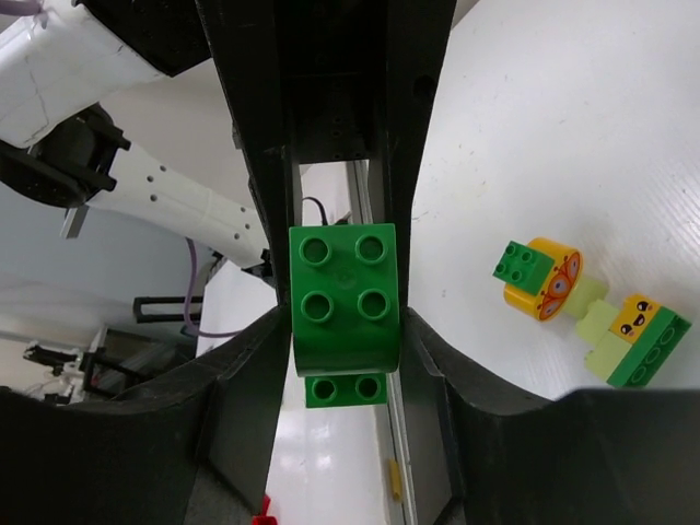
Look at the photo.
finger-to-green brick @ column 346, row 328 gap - 0.8 inches.
